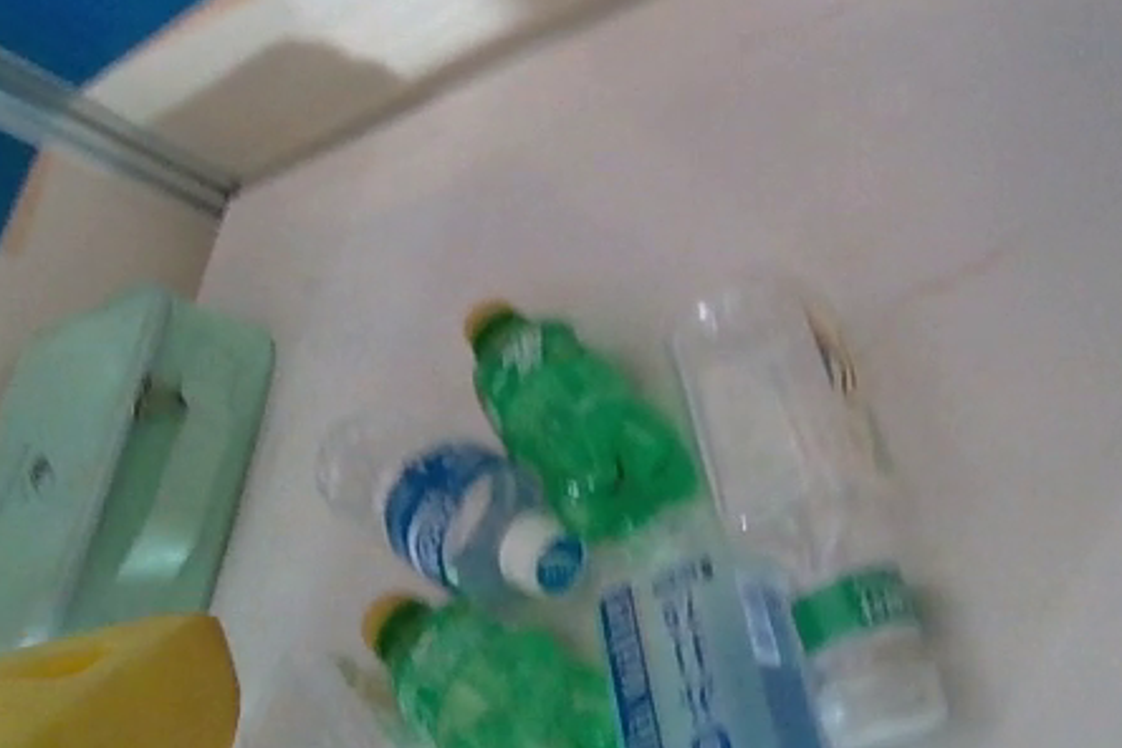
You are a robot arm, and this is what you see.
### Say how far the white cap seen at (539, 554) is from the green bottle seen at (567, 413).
~0.06 m

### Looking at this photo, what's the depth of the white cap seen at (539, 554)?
~0.40 m

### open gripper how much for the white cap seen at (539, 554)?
~0.03 m

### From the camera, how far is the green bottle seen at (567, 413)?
~0.40 m

